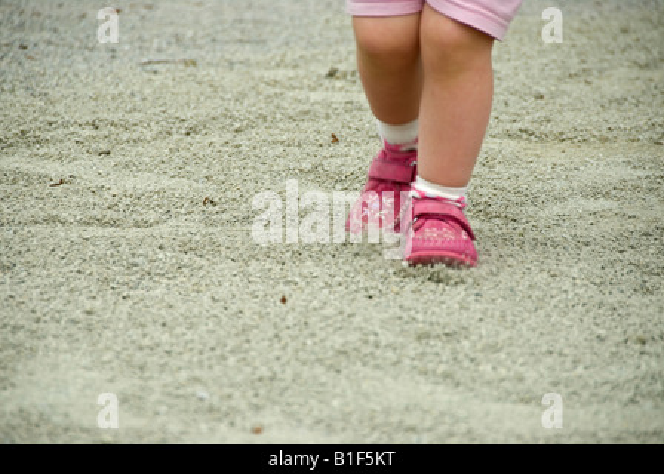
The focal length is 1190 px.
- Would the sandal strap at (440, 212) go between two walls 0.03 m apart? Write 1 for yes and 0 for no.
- 1
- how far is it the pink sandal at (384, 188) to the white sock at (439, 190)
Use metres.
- about 0.1 m
